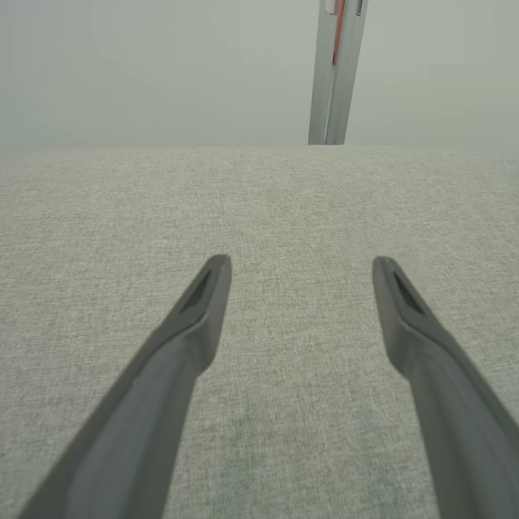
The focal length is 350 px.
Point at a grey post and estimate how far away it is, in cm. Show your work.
Position in the image: (336, 73)
Opposite edges: (313, 68), (355, 75)
Span in pixels = sqrt((355 - 313)^2 + (75 - 68)^2) = 43 px
Actual span: about 7.8 cm
Distance = focal length * actual span / span in pixels = 350 * 7.8 / 43 = 63.5 cm
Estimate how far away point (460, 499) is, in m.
0.054
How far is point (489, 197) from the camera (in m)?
0.293
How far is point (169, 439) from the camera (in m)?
0.068
